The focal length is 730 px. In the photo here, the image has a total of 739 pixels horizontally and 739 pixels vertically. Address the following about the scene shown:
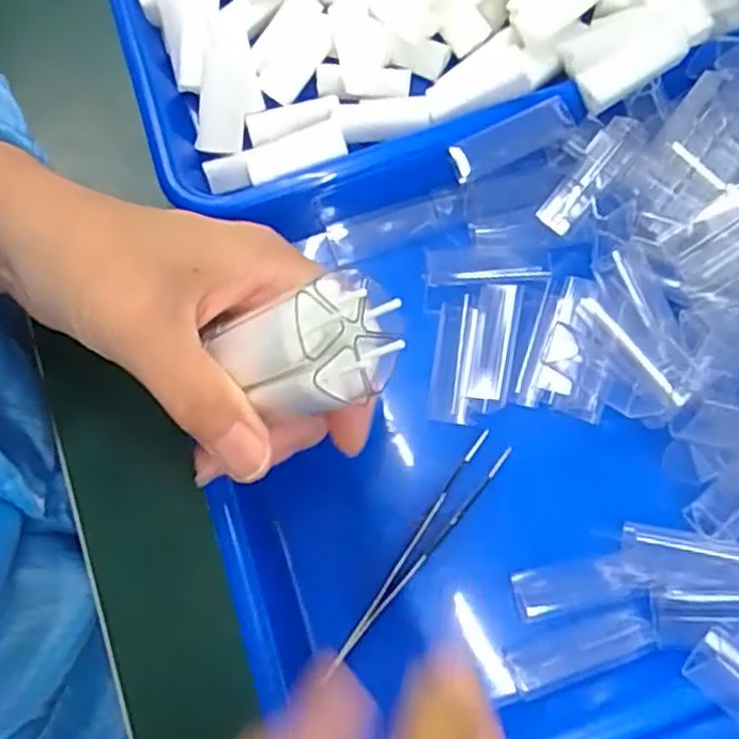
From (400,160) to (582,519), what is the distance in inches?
6.71

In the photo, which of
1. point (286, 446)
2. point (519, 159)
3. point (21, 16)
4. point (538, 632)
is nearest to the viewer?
point (286, 446)

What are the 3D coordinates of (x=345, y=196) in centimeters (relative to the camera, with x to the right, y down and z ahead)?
(-1.1, -8.1, 33.0)

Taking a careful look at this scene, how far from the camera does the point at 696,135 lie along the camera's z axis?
292 millimetres

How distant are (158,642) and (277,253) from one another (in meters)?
0.21

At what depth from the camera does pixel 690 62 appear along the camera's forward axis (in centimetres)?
32.1

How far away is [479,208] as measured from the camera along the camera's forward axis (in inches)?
12.78

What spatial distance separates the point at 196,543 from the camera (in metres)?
0.35

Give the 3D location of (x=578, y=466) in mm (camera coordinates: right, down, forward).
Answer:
(85, 39, 303)

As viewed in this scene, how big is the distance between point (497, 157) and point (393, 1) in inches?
3.73

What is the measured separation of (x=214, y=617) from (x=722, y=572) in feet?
0.73

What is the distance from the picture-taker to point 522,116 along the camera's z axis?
0.31 meters

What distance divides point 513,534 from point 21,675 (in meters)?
0.20

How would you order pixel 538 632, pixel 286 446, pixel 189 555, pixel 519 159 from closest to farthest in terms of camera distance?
pixel 286 446, pixel 538 632, pixel 519 159, pixel 189 555

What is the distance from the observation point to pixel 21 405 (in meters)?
0.29

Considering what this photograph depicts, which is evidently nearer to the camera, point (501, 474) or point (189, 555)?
point (501, 474)

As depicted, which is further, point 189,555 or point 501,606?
point 189,555

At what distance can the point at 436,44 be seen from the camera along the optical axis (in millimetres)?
342

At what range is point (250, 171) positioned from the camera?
0.32m

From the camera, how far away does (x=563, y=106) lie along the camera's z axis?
311 millimetres

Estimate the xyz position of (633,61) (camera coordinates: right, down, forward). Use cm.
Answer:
(11.4, -13.3, 30.5)

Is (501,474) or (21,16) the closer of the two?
(501,474)

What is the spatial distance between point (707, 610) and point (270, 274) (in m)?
0.20
